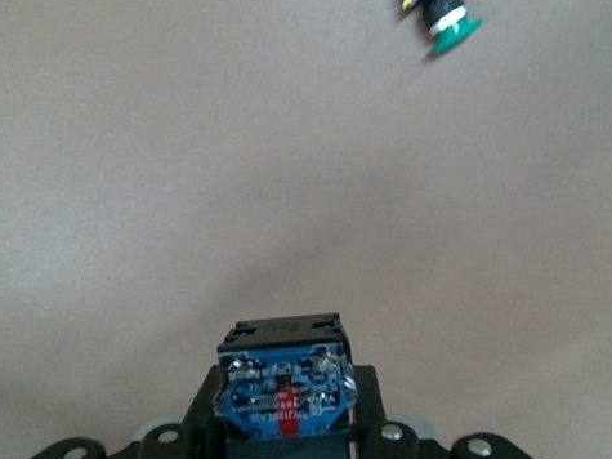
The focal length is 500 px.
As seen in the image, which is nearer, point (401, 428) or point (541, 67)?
point (401, 428)

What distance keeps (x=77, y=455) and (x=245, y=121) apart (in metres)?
0.308

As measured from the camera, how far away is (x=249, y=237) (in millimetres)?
415

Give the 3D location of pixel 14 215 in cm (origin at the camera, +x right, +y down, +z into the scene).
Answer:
(-24.2, -1.2, 42.2)

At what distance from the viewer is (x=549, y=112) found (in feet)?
1.216

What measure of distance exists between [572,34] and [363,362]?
0.311 metres

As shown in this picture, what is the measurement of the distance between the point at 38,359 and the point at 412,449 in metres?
0.439

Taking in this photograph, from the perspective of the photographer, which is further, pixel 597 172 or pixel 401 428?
pixel 597 172

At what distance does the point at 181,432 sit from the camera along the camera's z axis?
0.396 feet

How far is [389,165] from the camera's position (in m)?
0.390

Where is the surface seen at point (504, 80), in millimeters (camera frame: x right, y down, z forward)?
(150, -113, 366)

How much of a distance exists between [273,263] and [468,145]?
0.184 m

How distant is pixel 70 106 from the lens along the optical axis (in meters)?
0.394

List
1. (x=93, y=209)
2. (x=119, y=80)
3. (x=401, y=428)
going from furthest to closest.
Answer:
(x=93, y=209) → (x=119, y=80) → (x=401, y=428)

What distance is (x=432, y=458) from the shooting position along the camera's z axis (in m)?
0.116

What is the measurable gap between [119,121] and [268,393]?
326 millimetres

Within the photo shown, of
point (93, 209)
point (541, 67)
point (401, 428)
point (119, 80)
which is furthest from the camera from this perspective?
point (93, 209)

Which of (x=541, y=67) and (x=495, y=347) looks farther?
(x=495, y=347)

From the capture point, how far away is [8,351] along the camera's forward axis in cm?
45.6

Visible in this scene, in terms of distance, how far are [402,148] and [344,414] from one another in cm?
28.8

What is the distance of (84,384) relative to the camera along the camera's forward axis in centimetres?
46.2

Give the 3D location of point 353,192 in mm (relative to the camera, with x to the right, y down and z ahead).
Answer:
(38, -30, 398)

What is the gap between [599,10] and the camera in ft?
1.140
